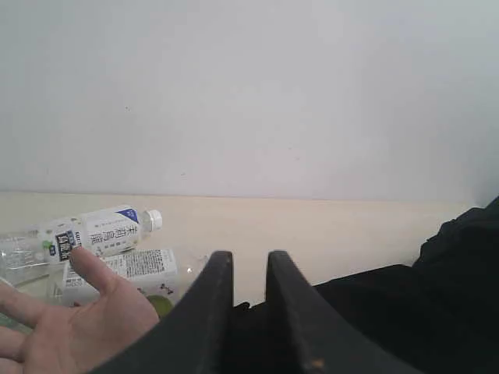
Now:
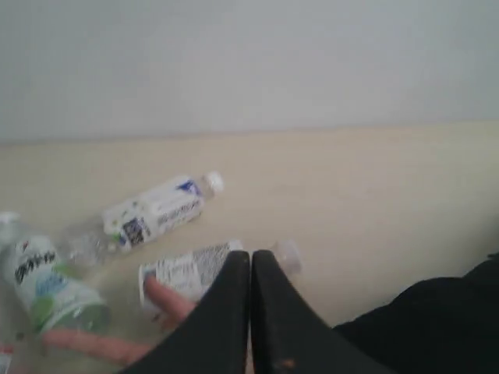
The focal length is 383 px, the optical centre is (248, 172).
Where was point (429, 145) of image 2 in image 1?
[346, 214]
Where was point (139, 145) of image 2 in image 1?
[82, 201]
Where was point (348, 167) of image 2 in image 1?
[278, 224]
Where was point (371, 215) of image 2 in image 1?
[296, 256]
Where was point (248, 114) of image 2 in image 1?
[192, 180]
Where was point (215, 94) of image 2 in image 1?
[164, 157]
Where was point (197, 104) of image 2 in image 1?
[147, 165]
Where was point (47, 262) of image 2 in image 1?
out of view
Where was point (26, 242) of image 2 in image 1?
out of view
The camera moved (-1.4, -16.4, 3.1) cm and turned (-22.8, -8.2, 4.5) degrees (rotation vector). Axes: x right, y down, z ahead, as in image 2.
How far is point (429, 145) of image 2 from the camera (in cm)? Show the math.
In image 1: (346, 214)
Lens distortion: small
With the camera's turn undone = (346, 214) rotated by (22.8, 8.2, -4.5) degrees = (410, 45)
Shift in y = 45 - 145 = -100 px
Pixels from centre = 45 - 172 = -127 px
Depth = (focal length * move down - pixels from centre * move ahead) / shift = (383 * (-16.4) - (-127) * 3.1) / (-100) = (-6281.2 - (-393.7)) / (-100) = -5887.5 / (-100) = 58.9 cm
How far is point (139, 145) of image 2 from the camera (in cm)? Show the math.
In image 1: (82, 201)
Lens distortion: small
With the camera's turn undone = (82, 201) rotated by (22.8, 8.2, -4.5) degrees = (135, 58)
Shift in y = 58 - 145 = -87 px
Pixels from centre = 58 - 172 = -114 px
Depth = (focal length * move down - pixels from centre * move ahead) / shift = (383 * (-16.4) - (-114) * 3.1) / (-87) = (-6281.2 - (-353.4)) / (-87) = -5927.8 / (-87) = 68.1 cm
